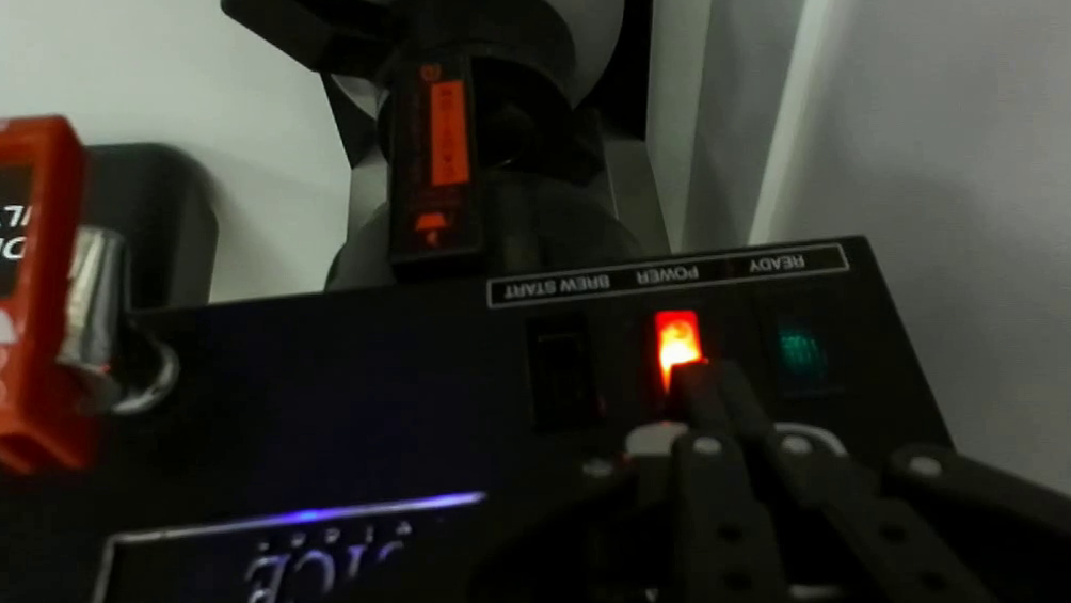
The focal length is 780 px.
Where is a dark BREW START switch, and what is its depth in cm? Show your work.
Pixel: (564, 371)
Endpoints: (530, 376), (593, 369)
Apparent span = √((593 - 530)² + (376 - 369)²) = 63 px
Actual span ≈ 1.5 cm
Distance from the camera = focal length × actual span / apparent span = 780 × 1.5 / 63 = 18.6 cm
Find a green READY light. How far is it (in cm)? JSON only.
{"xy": [802, 352], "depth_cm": 18.6}
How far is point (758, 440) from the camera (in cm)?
13.2
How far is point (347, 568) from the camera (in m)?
0.160
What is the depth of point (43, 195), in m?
0.143
